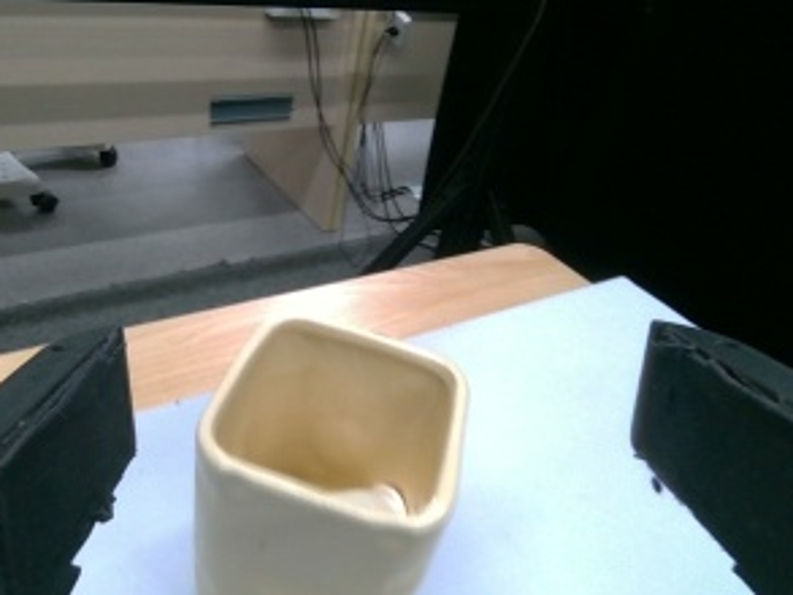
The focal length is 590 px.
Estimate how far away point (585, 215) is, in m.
1.39
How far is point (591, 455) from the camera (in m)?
0.34
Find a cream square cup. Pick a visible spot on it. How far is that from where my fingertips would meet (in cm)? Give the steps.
Where the fingertips would meet: pixel (370, 355), depth ≈ 11.4 cm
Cream square cup: pixel (328, 431), depth ≈ 25.9 cm
Ahead = object depth − fingertip depth = 25.9 − 11.4 = 14.5 cm
Right of the fingertips ≈ -0.6 cm
Down from the fingertips ≈ 4.3 cm
Straight-line distance = √(ahead² + right² + down²) = √(14.5² + (-0.6)² + 4.3²) = 15.1 cm
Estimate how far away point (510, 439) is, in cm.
34.5
